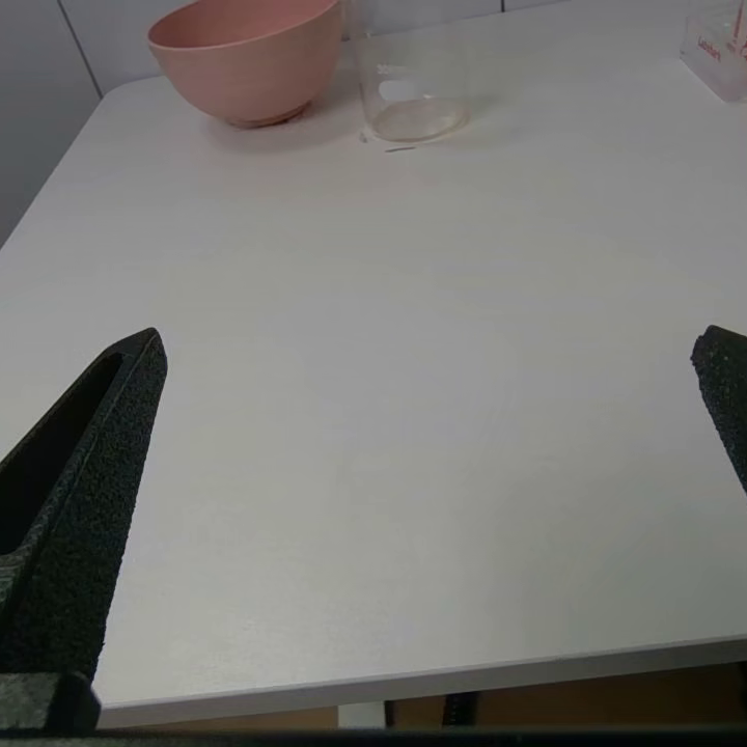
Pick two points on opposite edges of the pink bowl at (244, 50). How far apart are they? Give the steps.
Actual size ≈ 12.7 cm
Opposite edges: (159, 63), (336, 63)
Apparent size = 336 - 159 = 177 px
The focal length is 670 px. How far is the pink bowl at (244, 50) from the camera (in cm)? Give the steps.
Distance from the camera = focal length * actual size / apparent size = 670 * 12.7 / 177 = 48.1 cm
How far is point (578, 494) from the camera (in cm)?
24.8
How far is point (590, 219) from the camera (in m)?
0.36
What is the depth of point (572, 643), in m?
0.21
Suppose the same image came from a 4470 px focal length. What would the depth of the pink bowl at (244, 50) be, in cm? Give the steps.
Distance from the camera = focal length * actual size / apparent size = 4470 * 12.7 / 177 = 320.7 cm
